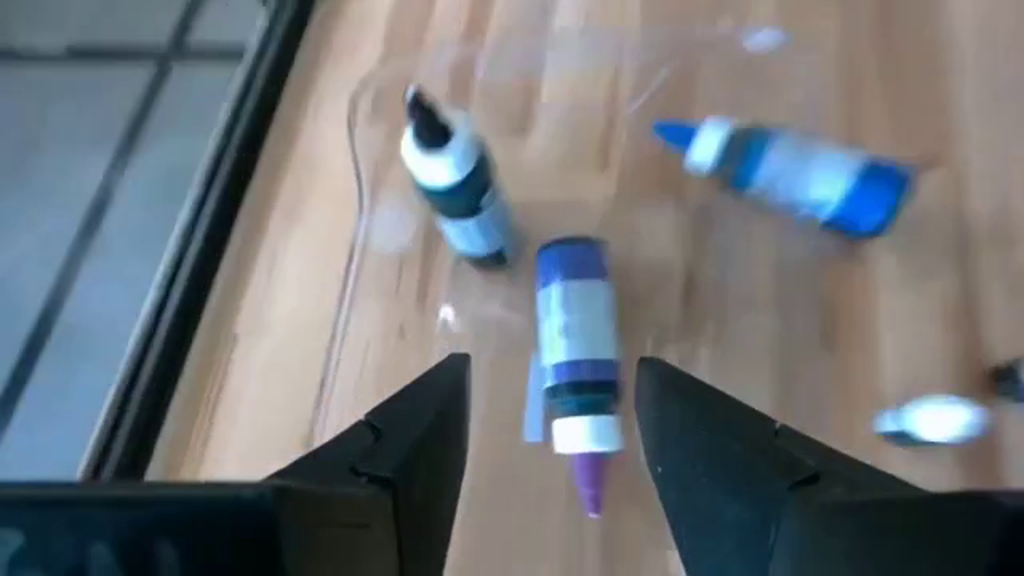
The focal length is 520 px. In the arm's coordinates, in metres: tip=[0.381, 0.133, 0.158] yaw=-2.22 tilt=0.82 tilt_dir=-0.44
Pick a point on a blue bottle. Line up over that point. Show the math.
Blue bottle: pixel (823, 181)
Spot straight below the gripper: (609, 468)
Gap right in the image ≈ 0.110 m
Gap up in the image ≈ 0.118 m
Image right, in the arm's axes = (cos(yaw), sin(yaw)) = (cos(-2.22), sin(-2.22)) = (-0.605, -0.797)
Image up, in the arm's axes = (-sin(yaw), cos(yaw)) = (0.797, -0.605)
Move = gap right × image right + gap up × image up = 0.110 × (-0.605, -0.797) + 0.118 × (0.797, -0.605) = (0.027, -0.159) m
Goal = tip + move = (0.381, 0.133) + (0.027, -0.159) = (0.408, -0.026) m
Distance to move = √(0.027² + (-0.159)²) = 0.161 m
Lined up already (within 0.02 m)? 0.161 ≥ 0.02, so no
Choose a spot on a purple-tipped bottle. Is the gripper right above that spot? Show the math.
Purple-tipped bottle: pixel (578, 335)
Spot straight below the gripper: (609, 468)
Gap right in the image ≈ -0.005 m
Gap up in the image ≈ 0.045 m
Image right, in the arm's axes = (cos(yaw), sin(yaw)) = (cos(-2.22), sin(-2.22)) = (-0.605, -0.797)
Image up, in the arm's axes = (-sin(yaw), cos(yaw)) = (0.797, -0.605)
Move = gap right × image right + gap up × image up = -0.005 × (-0.605, -0.797) + 0.045 × (0.797, -0.605) = (0.039, -0.023) m
Goal = tip + move = (0.381, 0.133) + (0.039, -0.023) = (0.420, 0.110) m
Distance to move = √(0.039² + (-0.023)²) = 0.045 m
Lined up (within 0.02 m)? 0.045 ≥ 0.02, so no
